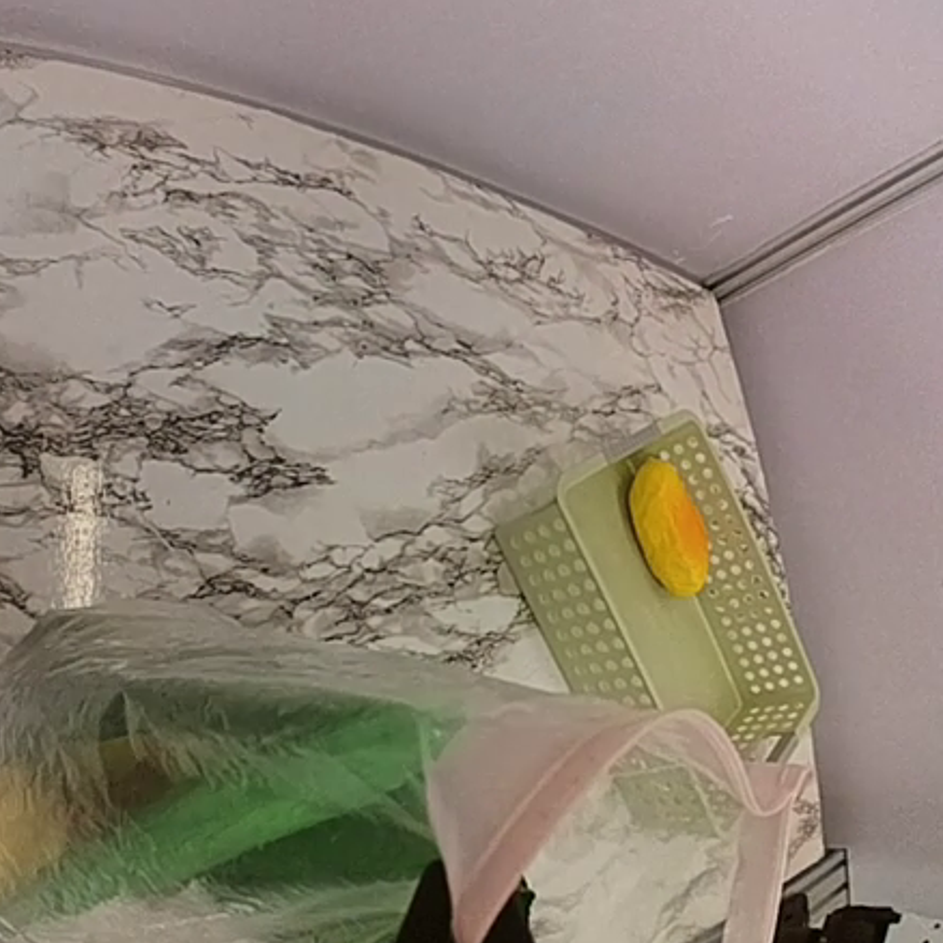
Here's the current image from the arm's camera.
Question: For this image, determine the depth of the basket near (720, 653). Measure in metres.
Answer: Its depth is about 0.648 metres.

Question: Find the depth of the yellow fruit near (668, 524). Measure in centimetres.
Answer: Its depth is about 58.9 centimetres.

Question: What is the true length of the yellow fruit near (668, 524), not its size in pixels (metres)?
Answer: Around 0.122 metres, longest side.

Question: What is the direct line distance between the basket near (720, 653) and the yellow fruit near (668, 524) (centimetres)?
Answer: I get 15.4 centimetres.

